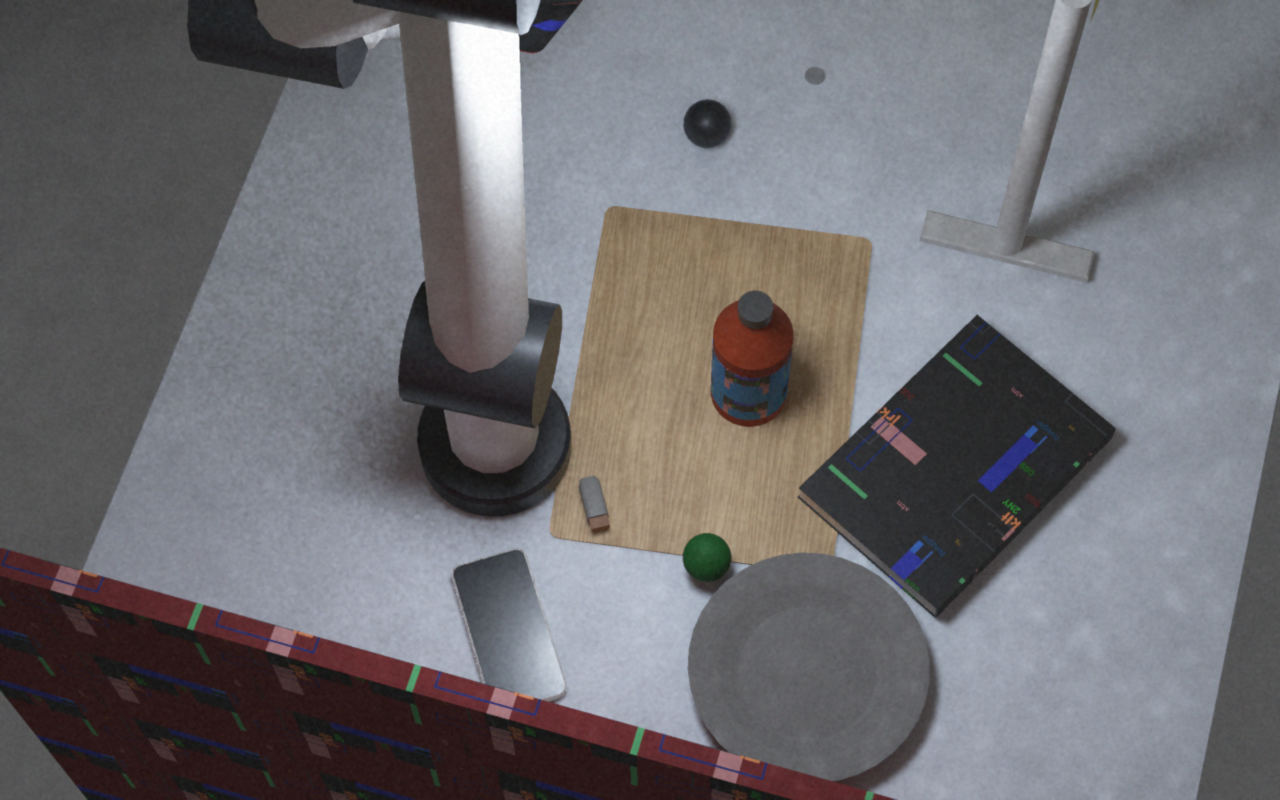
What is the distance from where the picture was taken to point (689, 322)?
2.211m

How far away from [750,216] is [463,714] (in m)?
0.737

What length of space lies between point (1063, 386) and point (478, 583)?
553 millimetres

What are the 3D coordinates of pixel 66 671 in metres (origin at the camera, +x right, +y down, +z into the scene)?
(-0.455, 0.215, 1.901)

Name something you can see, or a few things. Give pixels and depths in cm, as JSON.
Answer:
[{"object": "plate", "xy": [809, 665], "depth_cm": 206.9}, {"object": "coin", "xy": [815, 75], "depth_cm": 232.5}]

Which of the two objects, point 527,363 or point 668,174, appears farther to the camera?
point 668,174

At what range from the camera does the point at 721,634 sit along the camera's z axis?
81.58 inches

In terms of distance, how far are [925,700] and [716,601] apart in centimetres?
19.8

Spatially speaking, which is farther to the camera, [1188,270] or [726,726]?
[1188,270]

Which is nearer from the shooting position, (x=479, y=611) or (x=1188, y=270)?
(x=479, y=611)

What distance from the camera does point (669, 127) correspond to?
7.557 ft

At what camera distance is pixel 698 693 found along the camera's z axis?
2041 mm

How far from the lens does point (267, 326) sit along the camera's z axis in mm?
2216

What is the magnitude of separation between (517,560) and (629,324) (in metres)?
0.254

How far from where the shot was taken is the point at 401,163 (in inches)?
90.10

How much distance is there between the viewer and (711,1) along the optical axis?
2.364m

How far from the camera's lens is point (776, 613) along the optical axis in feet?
6.853

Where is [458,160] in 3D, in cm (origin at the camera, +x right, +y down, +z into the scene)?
(-12.8, -16.9, 169.4)
